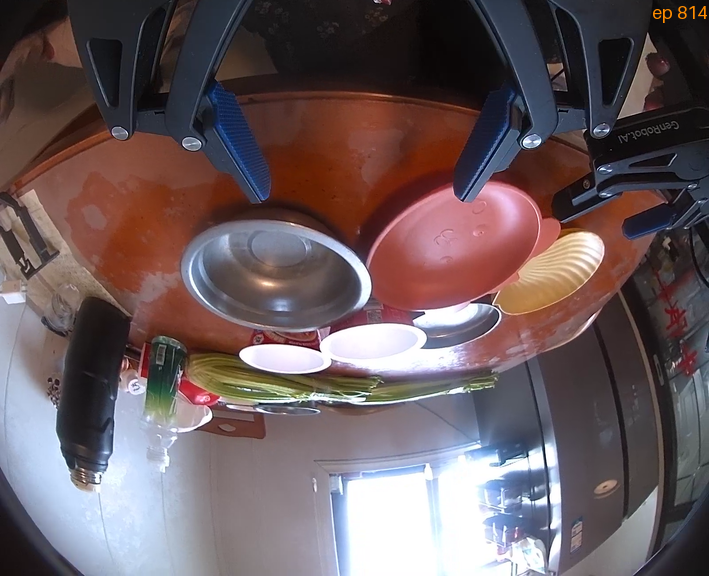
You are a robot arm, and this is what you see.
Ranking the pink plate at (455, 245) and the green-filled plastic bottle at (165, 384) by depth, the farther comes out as the green-filled plastic bottle.
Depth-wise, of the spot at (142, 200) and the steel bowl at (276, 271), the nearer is the spot at (142, 200).
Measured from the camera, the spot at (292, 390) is 46.6 centimeters away.
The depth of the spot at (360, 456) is 121.2 centimeters.
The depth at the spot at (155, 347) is 35.0 centimeters.
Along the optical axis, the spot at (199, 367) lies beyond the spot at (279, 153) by 22.7 centimeters.
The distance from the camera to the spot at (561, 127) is 6.1 centimeters.
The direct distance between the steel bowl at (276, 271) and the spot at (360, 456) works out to 137.4 centimeters.
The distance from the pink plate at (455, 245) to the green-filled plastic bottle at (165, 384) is 45.3 centimeters.
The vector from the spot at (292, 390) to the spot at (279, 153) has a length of 43.6 centimeters.
